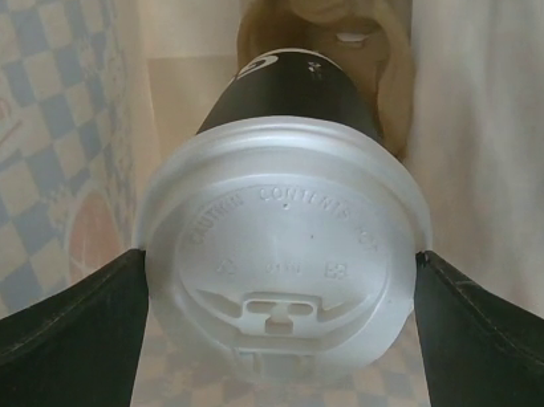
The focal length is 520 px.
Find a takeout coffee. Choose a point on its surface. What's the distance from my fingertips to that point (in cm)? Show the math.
Where the fingertips would meet: pixel (283, 261), depth ≈ 14.9 cm
Takeout coffee: pixel (283, 222), depth ≈ 12.9 cm
Ahead = object depth − fingertip depth = 12.9 − 14.9 = -2.0 cm
Right of the fingertips ≈ 0.1 cm
Down from the fingertips ≈ -1.2 cm
Total distance = √(ahead² + right² + down²) = √((-2.0)² + 0.1² + (-1.2)²) = 2.3 cm
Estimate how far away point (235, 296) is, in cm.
14.1
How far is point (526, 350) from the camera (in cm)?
7.8
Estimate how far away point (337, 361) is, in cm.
15.0
